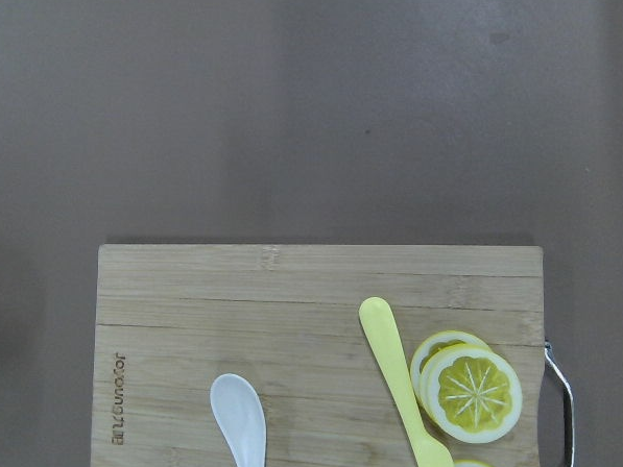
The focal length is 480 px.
Question: What's farther from the viewpoint: the surface at (90, 296) or the surface at (595, 419)?
Answer: surface at (90, 296)

Question: Work out whether the surface at (375, 323) or the surface at (218, 224) is the more distant one.
Answer: surface at (218, 224)

Question: What's nearer the camera in this picture, the surface at (74, 76) or the surface at (331, 383)?
Answer: surface at (331, 383)

Question: Measure how far the surface at (492, 221) and the surface at (331, 383) are from each other. Measure in mm. No need to be exact. Digits only.
Answer: 161

